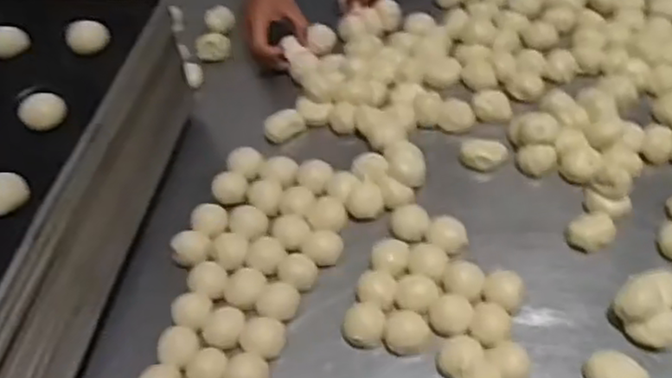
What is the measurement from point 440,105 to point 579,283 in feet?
0.935

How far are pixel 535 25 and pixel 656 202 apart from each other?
313 millimetres

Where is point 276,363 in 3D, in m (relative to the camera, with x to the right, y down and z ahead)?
(-0.062, 0.184, 0.731)

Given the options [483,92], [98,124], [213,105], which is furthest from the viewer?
[213,105]

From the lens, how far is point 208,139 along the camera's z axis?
99.8 centimetres

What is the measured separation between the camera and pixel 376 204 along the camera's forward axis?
2.643 feet

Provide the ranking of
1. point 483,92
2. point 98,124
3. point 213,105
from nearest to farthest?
point 98,124, point 483,92, point 213,105

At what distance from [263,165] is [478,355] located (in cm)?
36.5

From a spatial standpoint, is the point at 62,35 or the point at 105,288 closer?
the point at 105,288

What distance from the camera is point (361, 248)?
0.829 meters

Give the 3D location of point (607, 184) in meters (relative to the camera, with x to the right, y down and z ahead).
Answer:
(0.306, -0.005, 0.766)

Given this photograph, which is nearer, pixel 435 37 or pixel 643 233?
pixel 643 233

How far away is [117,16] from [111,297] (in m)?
0.334

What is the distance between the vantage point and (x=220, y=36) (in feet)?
3.471

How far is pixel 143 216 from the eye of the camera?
0.842 metres

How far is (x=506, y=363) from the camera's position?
64.7cm

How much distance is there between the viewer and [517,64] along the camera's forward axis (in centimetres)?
93.5

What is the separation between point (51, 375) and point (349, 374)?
0.285 meters

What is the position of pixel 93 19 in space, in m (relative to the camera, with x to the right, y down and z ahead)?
(-0.287, -0.202, 0.845)

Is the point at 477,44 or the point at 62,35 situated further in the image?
the point at 477,44

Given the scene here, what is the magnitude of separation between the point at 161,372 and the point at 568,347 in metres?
0.413

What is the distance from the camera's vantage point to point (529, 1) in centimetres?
103.8

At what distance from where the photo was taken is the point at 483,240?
2.600 feet
